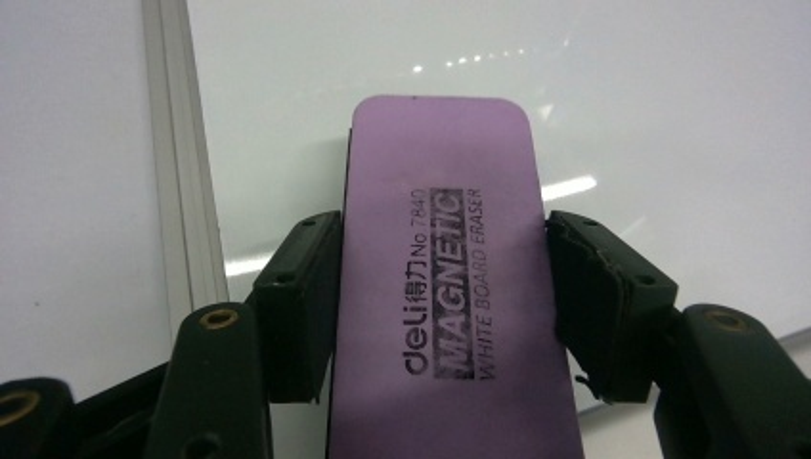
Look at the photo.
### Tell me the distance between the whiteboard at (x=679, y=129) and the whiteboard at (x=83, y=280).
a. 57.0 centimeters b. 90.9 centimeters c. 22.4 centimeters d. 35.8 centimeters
c

